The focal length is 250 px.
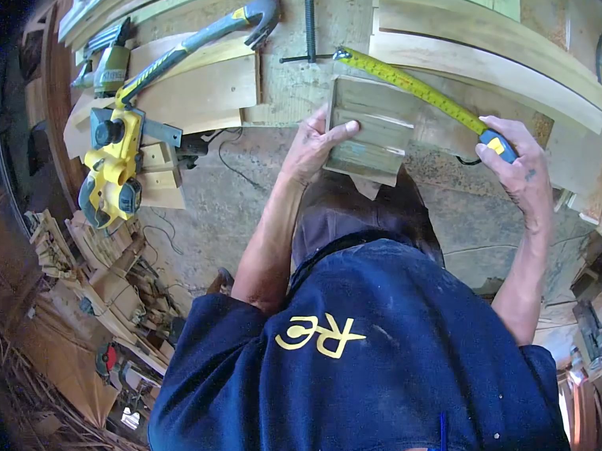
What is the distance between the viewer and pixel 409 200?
64.8 centimetres

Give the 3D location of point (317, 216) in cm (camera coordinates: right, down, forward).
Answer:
(3.8, -2.1, 55.0)

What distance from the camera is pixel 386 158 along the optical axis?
1.129 feet

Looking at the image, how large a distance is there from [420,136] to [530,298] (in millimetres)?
308

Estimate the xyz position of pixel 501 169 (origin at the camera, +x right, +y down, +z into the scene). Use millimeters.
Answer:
(236, -74, 215)

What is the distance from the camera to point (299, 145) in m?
0.349

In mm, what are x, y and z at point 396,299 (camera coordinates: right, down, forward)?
(95, 74, 226)

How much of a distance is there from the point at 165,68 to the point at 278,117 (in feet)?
0.749

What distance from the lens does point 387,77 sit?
0.796 ft

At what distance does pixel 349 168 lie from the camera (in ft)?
1.296

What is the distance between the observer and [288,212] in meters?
0.377

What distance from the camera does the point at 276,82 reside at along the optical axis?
14.10 inches

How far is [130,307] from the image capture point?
1685 millimetres

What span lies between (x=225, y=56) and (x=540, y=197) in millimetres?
472

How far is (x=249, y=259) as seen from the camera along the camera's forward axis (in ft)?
1.195

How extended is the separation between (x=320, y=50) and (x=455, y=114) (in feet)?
0.734
